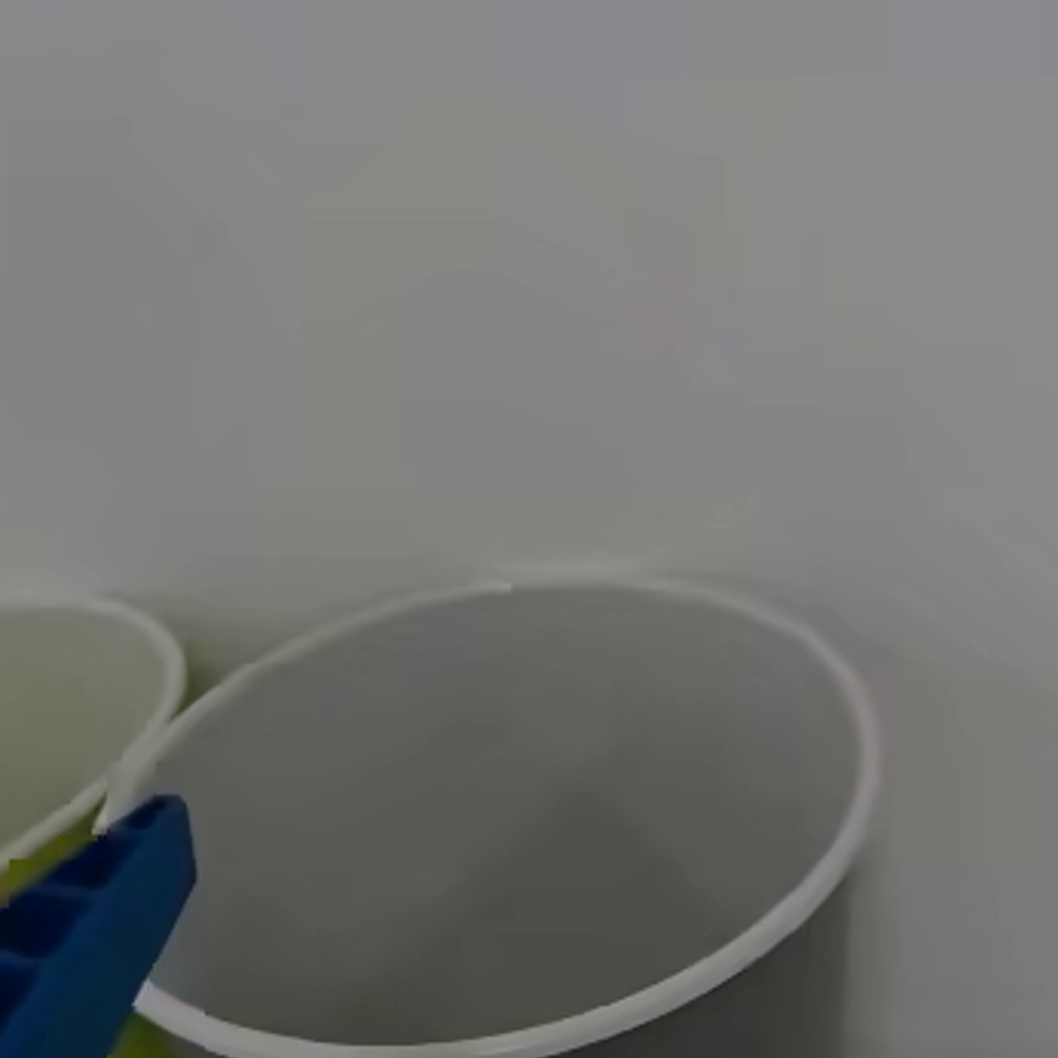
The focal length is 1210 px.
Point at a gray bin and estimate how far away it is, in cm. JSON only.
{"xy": [530, 1035], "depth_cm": 23.3}
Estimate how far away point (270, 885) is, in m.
0.354
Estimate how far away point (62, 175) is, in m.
0.390
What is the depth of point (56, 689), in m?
0.445
